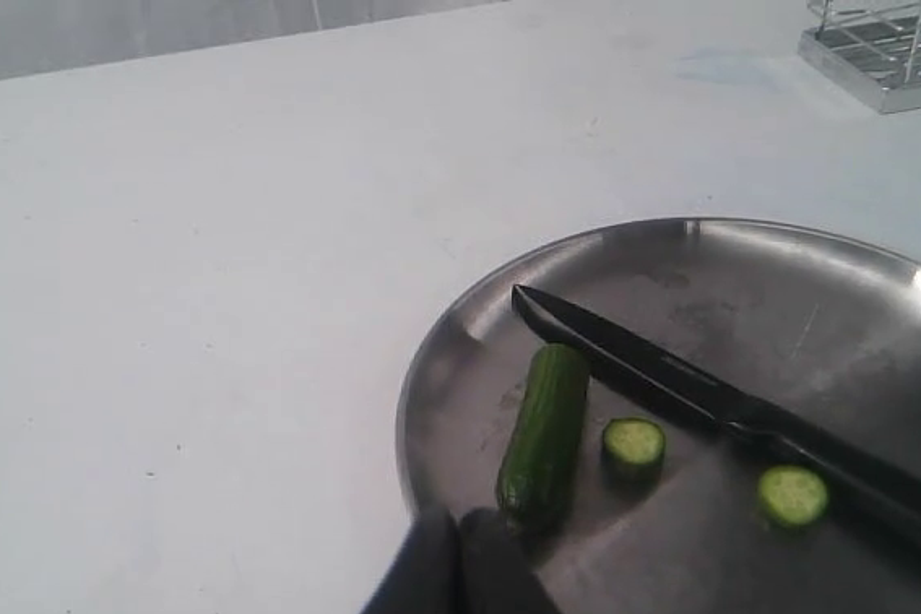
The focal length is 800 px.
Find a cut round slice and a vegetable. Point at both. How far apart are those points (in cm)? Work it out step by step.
Cut round slice: pixel (632, 439), depth: about 29.3 cm
Vegetable: pixel (538, 466), depth: about 27.3 cm
Gap in the image plane: about 3.7 cm
Depth gap = 29.3 - 27.3 = 2.0 cm
Distance = sqrt(gap in the image plane^2 + depth gap^2) = sqrt(3.7^2 + 2.0^2) = 4.2 cm
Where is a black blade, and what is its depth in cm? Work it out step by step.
Pixel: (639, 369)
Edge pixels: (514, 306), (732, 415)
Apparent size = sqrt((732 - 514)^2 + (415 - 306)^2) = 244 px
Real size: about 10.5 cm
Depth = focal length * real size / apparent size = 800 * 10.5 / 244 = 34.4 cm
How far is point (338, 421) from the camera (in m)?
0.319
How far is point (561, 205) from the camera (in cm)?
43.7
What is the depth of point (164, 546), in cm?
27.5
